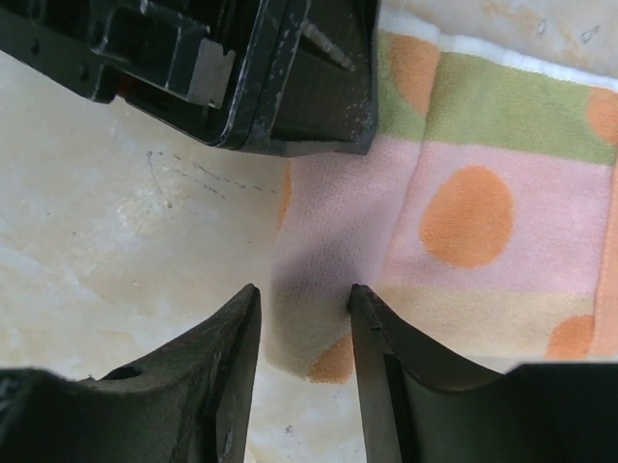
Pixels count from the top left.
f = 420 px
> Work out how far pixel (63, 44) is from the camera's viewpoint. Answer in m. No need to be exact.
0.07
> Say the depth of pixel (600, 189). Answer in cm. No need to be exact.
18
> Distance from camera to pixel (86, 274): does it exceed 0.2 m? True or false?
False
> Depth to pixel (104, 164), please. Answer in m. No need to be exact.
0.16
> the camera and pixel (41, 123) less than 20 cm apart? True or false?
True
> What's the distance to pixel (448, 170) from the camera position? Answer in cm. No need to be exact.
17
